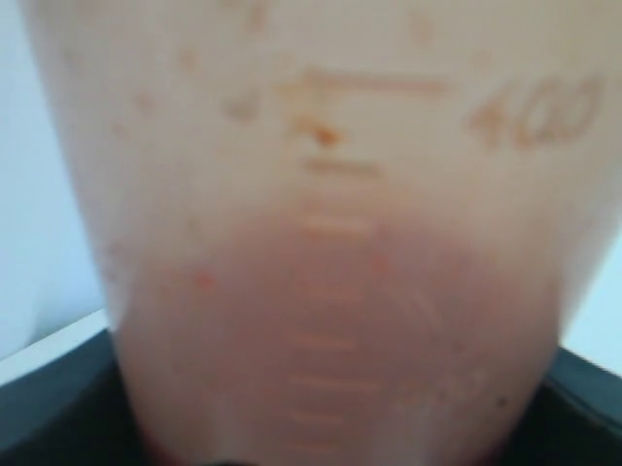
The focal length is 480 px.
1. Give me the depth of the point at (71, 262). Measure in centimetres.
Approximately 42.2 centimetres.
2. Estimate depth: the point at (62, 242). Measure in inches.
Approximately 16.2 inches.
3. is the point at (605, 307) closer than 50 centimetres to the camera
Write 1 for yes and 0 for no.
1
